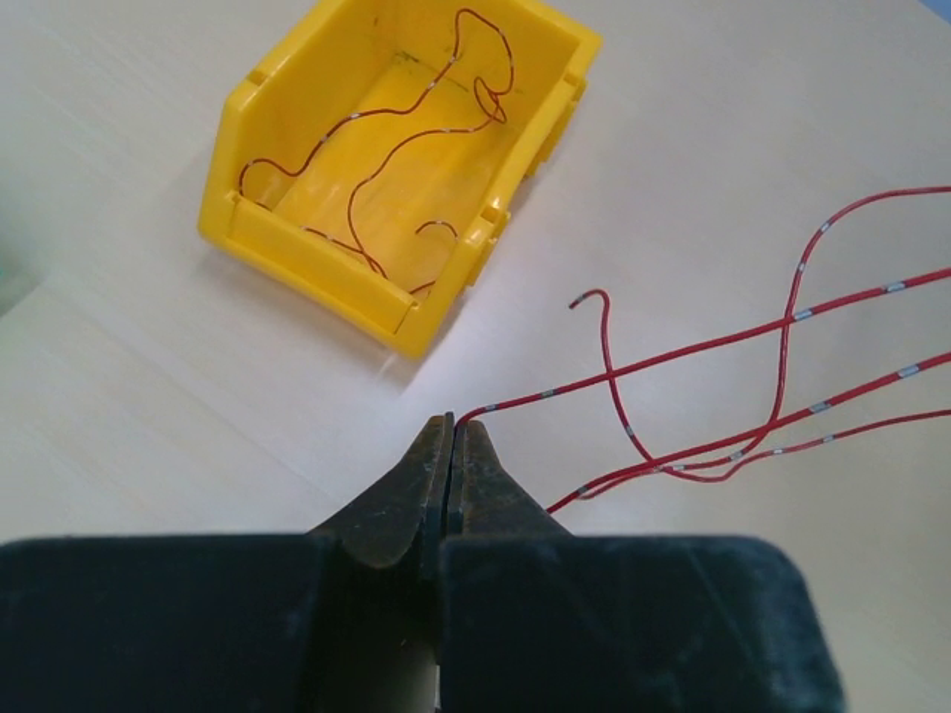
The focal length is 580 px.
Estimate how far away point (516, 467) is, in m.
0.297
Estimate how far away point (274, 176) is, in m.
0.287
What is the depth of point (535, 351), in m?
0.317
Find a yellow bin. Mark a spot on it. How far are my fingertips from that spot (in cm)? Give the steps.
Where the fingertips would meet: pixel (456, 428), depth ≈ 14.9 cm
Yellow bin: pixel (378, 144), depth ≈ 33.0 cm
Forward = object depth − fingertip depth = 33.0 − 14.9 = 18.1 cm
Right of the fingertips ≈ -5.2 cm
Down from the fingertips ≈ -14.1 cm
Distance = √(forward² + right² + down²) = √(18.1² + (-5.2)² + (-14.1)²) = 23.5 cm
